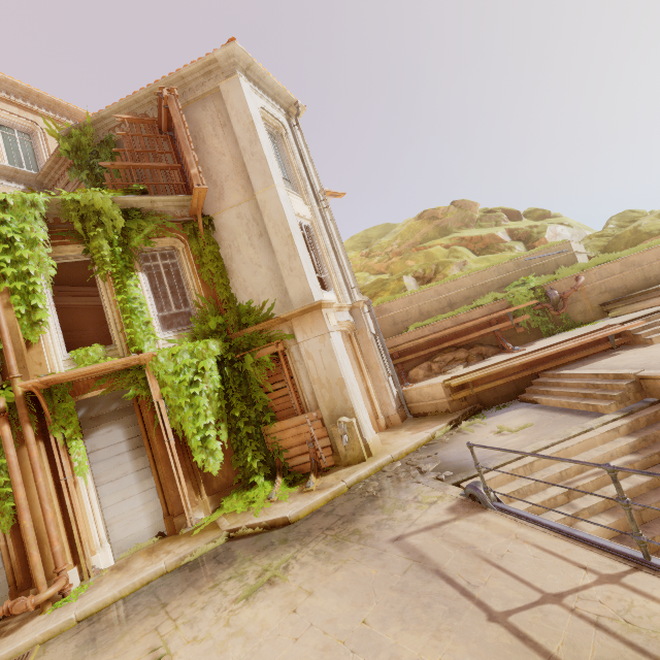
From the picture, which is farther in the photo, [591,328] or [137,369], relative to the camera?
[591,328]

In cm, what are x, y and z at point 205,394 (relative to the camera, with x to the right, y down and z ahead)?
(-345, 179, 916)

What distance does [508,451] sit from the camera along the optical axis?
4.54m

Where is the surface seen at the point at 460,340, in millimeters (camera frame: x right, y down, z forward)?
(5111, 424, 12930)

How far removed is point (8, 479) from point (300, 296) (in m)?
7.69

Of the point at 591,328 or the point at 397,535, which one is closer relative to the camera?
the point at 397,535

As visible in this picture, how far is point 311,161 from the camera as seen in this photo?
12.7m

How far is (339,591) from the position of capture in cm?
443

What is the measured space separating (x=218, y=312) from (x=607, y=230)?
903 inches

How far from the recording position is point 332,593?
444 centimetres

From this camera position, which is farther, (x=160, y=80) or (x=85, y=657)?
(x=160, y=80)

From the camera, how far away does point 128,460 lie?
27.5 feet

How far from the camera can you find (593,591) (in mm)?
3217

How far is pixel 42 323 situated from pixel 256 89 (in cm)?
972

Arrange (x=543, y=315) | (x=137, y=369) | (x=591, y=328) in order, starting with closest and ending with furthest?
(x=137, y=369), (x=591, y=328), (x=543, y=315)

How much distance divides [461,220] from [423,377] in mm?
18170

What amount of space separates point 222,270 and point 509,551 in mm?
9468

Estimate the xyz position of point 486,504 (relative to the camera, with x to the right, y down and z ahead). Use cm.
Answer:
(244, 273, 515)

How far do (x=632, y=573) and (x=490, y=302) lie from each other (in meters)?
11.6

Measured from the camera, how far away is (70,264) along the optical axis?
1052 centimetres

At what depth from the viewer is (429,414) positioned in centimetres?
1113

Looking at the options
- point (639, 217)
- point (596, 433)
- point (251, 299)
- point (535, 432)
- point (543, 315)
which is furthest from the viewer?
point (639, 217)

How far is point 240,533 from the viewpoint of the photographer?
23.5 ft
